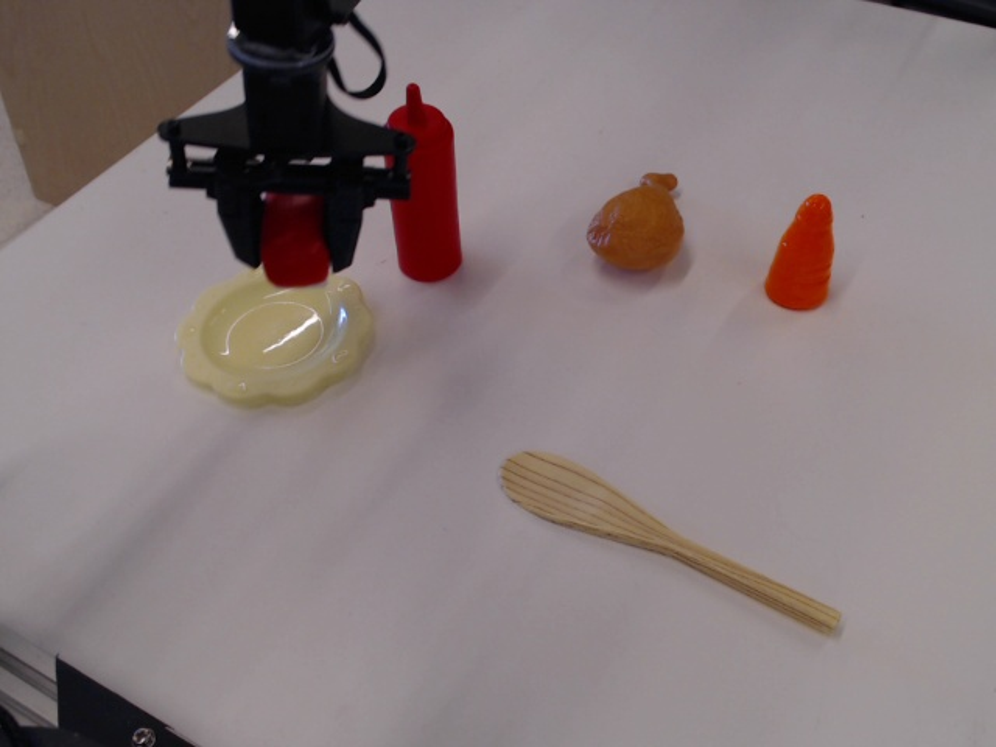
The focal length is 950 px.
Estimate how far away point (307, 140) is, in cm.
38.1
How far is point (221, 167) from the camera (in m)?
0.40
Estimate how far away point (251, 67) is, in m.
0.35
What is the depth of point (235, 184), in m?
0.39
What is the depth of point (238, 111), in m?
0.40
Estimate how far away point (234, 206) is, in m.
0.40
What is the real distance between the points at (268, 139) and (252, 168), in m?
0.03
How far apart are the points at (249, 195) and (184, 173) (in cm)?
2.8
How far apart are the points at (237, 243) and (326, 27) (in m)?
0.11
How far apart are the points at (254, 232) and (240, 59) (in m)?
0.09
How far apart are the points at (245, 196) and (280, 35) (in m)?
0.08
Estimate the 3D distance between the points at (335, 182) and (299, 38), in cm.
7.3
